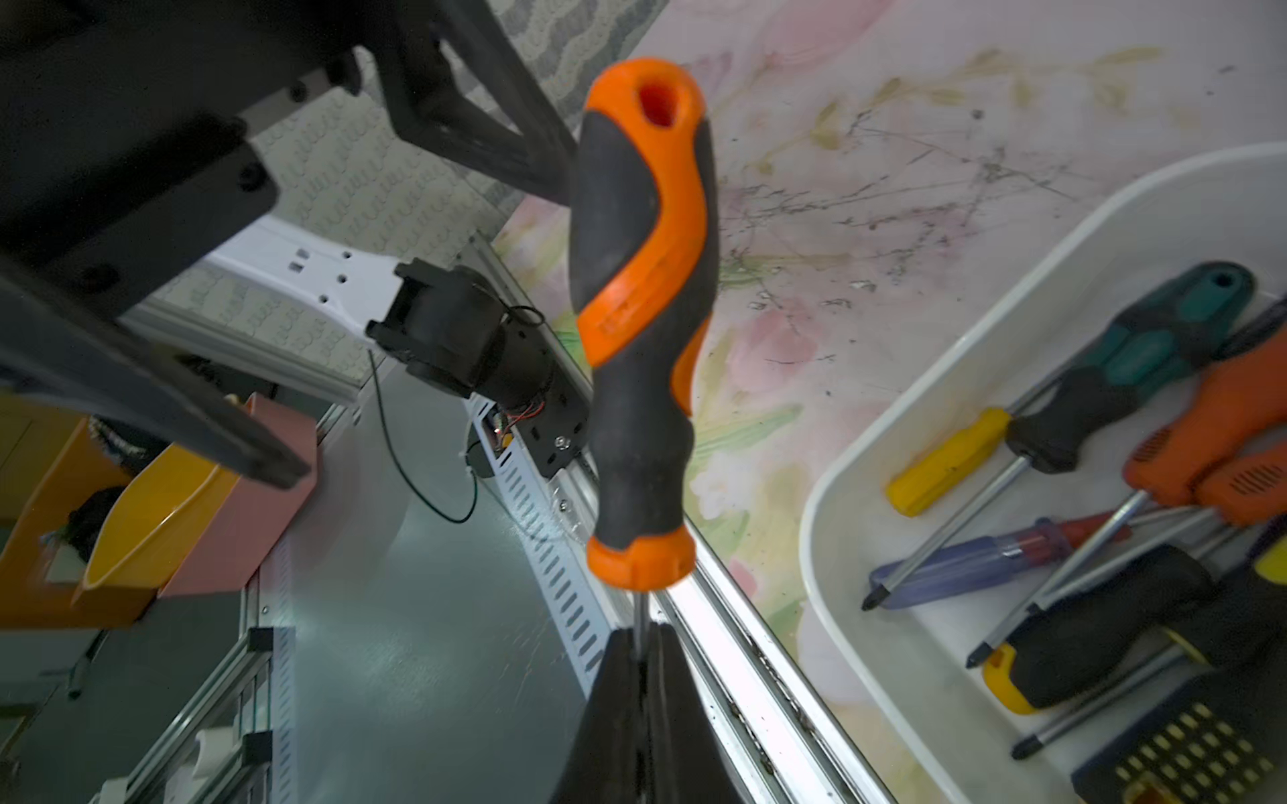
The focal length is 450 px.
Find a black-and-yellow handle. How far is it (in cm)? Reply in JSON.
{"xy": [645, 232], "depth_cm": 6.6}
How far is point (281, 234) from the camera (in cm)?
32.3
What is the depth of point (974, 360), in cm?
20.8
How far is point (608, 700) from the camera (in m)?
0.072
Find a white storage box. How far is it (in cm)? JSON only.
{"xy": [1110, 263], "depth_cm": 21.0}
